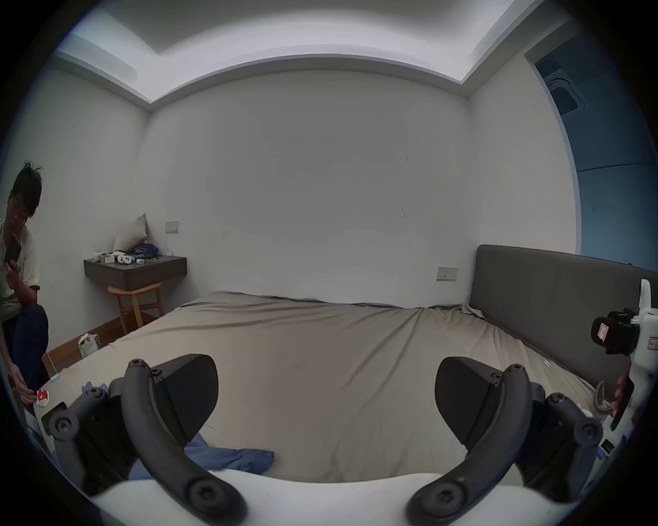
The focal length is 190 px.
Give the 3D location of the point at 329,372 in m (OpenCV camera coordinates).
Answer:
(-0.001, 0.369, 0.599)

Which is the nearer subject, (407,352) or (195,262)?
(407,352)

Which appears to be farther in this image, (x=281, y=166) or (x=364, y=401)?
(x=281, y=166)

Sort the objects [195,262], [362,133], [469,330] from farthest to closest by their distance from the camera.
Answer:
[195,262]
[362,133]
[469,330]

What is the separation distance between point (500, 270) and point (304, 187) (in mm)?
1400

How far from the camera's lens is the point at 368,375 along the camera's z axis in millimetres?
581

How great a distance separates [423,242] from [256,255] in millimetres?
1150

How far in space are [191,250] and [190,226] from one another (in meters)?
0.20

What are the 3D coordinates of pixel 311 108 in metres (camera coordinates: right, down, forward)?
(-0.131, -1.128, 1.120)

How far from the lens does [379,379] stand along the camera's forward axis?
0.56 metres

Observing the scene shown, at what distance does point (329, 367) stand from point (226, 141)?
1.61 metres

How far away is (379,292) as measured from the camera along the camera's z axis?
1.29 meters

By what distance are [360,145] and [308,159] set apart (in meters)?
0.36

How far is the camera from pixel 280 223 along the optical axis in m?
1.25

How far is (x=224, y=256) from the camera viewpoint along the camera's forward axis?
4.226ft

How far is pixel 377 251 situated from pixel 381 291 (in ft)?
0.89

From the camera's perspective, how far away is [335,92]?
3.586 feet

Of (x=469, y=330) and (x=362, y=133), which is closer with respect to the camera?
(x=469, y=330)

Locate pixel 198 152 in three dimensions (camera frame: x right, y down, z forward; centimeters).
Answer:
(-105.5, -90.2, 117.1)

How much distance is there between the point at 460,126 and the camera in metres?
1.08

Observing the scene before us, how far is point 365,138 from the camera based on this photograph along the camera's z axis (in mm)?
1149

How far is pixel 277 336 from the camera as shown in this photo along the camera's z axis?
2.649 feet

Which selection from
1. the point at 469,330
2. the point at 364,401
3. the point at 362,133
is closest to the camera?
the point at 364,401
